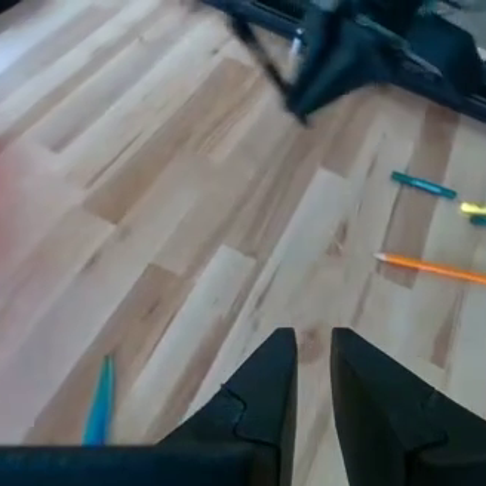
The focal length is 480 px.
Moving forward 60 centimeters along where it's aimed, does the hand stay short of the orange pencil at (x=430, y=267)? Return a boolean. false
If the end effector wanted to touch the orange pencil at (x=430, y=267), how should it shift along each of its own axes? Move the gripper 140 millimeters right, 100 millimeters down and 342 millimeters forward.
